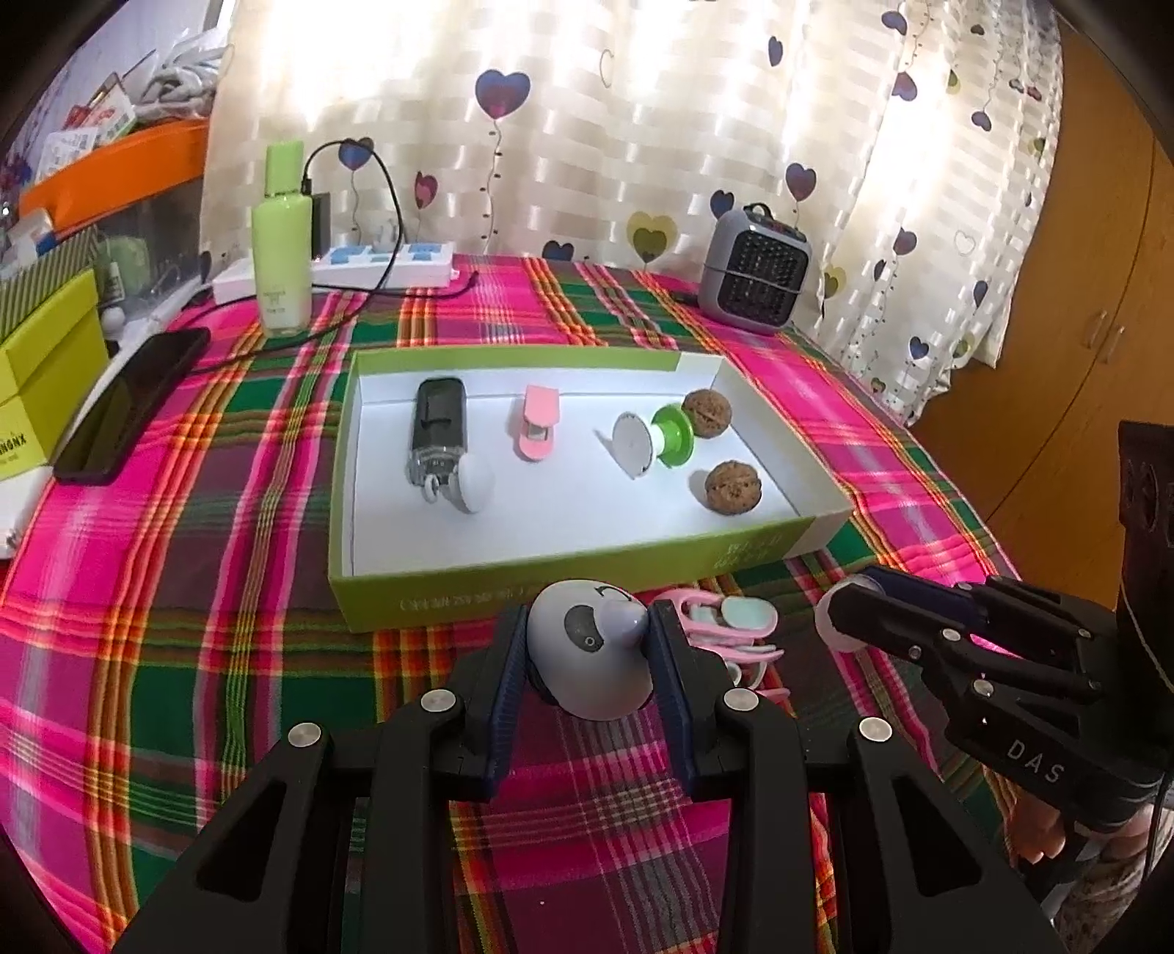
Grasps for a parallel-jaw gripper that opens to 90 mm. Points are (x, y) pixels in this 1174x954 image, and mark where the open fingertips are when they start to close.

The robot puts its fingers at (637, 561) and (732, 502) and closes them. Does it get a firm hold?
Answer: No

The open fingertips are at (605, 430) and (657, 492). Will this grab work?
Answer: Yes

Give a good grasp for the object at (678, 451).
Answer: [[588, 451], [702, 465]]

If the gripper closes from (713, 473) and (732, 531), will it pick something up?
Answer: Yes

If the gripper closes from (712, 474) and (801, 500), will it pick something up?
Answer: No

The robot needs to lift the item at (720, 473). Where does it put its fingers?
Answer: [[674, 487], [773, 511]]

